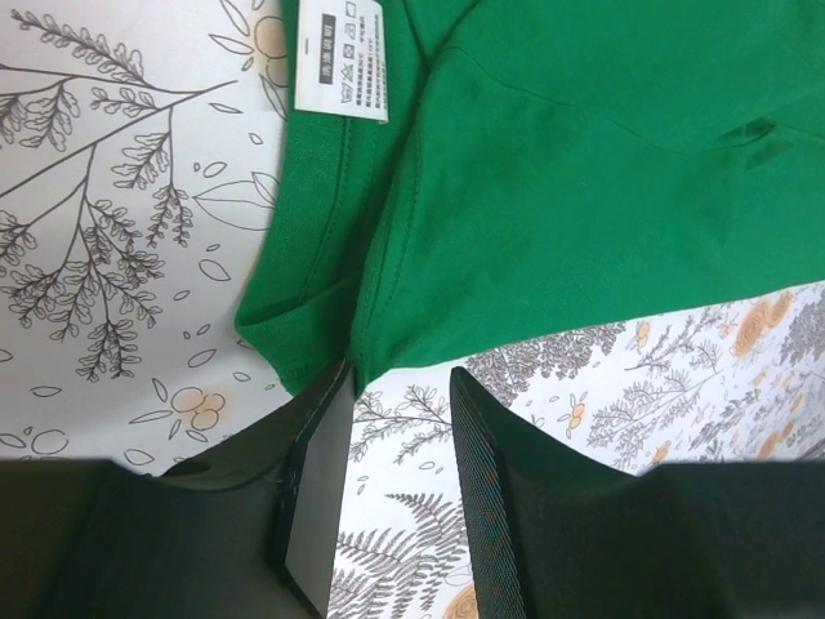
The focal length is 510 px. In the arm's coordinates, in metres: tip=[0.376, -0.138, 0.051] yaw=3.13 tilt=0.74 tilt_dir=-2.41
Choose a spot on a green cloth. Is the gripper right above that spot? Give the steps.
Green cloth: at (583, 164)
Where the gripper would land: (366, 351)
Error right in the image: about 0.096 m
Error up in the image: about 0.053 m
Image right, in the arm's axes = (cos(yaw), sin(yaw)) = (cos(3.13), sin(3.13)) = (-1.000, 0.012)
Image up, in the arm's axes = (-sin(yaw), cos(yaw)) = (-0.012, -1.000)
Move = error right * image right + error up * image up = 0.096 * (-1.000, 0.012) + 0.053 * (-0.012, -1.000) = (-0.097, -0.052) m
New position = tip + move = (0.376, -0.138) + (-0.097, -0.052) = (0.279, -0.190) m
Length of the move = sqrt((-0.097)^2 + (-0.052)^2) = 0.110 m
Lined up (within 0.02 m)? 0.110 >= 0.02, so no
